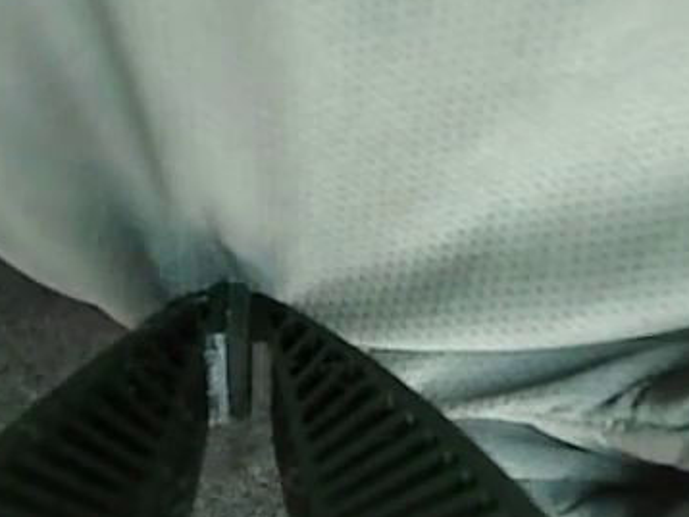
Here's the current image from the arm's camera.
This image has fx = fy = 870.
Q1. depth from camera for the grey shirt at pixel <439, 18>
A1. around 0.140 m

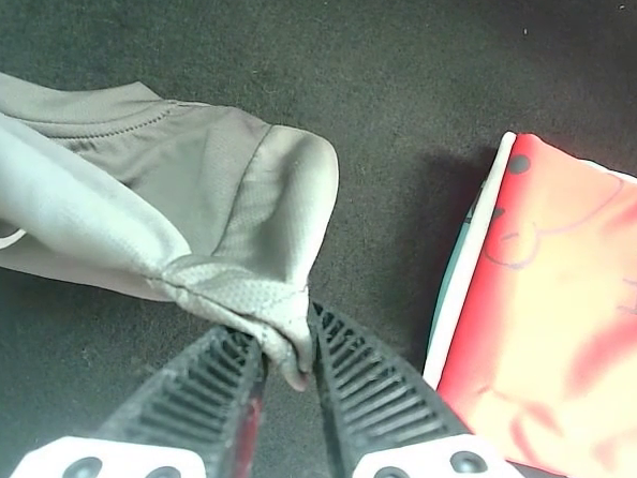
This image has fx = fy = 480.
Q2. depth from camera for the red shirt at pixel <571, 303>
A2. around 0.220 m

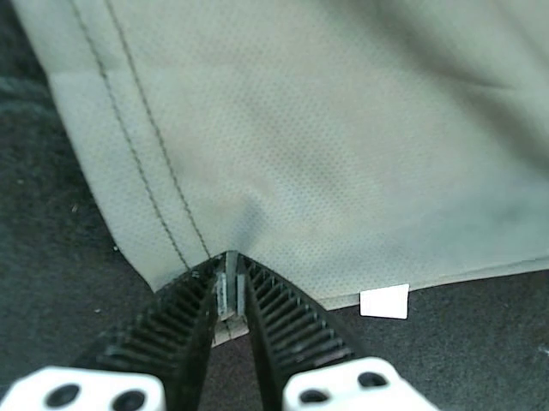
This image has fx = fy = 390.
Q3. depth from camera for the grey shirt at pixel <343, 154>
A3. around 0.153 m

